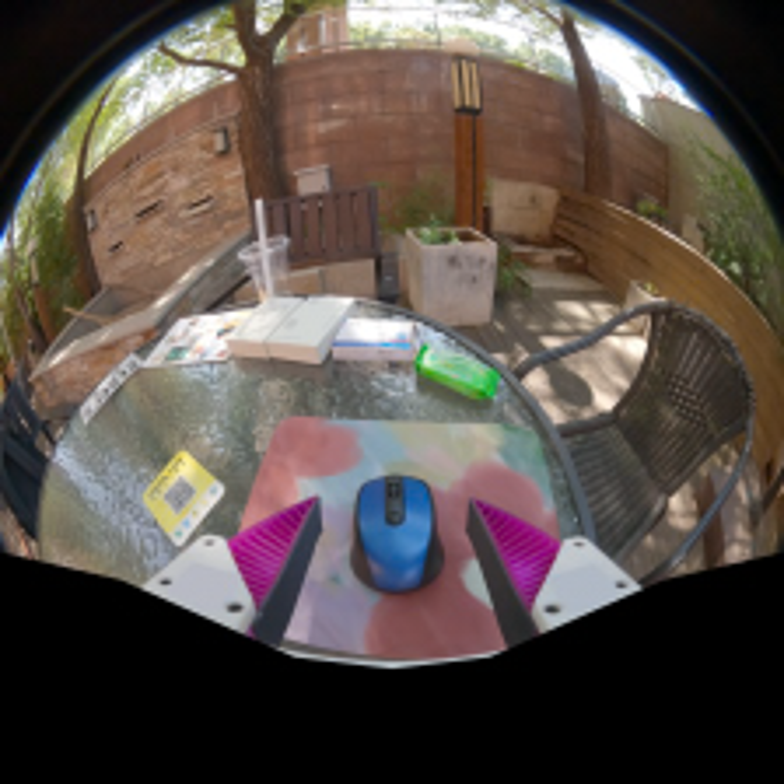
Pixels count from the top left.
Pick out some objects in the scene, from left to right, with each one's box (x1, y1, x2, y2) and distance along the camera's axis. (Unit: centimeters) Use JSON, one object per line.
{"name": "yellow QR code card", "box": [144, 452, 224, 546], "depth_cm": 23.6}
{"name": "white box", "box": [224, 298, 304, 357], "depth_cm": 36.9}
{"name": "clear plastic cup", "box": [238, 234, 290, 301], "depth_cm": 42.0}
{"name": "colorful mouse pad", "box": [242, 416, 560, 658], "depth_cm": 24.9}
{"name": "white box", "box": [266, 298, 354, 364], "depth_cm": 36.7}
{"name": "brown wooden chair", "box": [266, 186, 399, 301], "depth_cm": 97.3}
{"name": "white box", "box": [332, 318, 416, 360], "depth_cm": 37.1}
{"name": "blue computer mouse", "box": [350, 476, 444, 592], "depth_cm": 17.2}
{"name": "white stone planter", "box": [406, 228, 497, 326], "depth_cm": 156.0}
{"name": "green plastic bottle", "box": [416, 343, 500, 399], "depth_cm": 31.4}

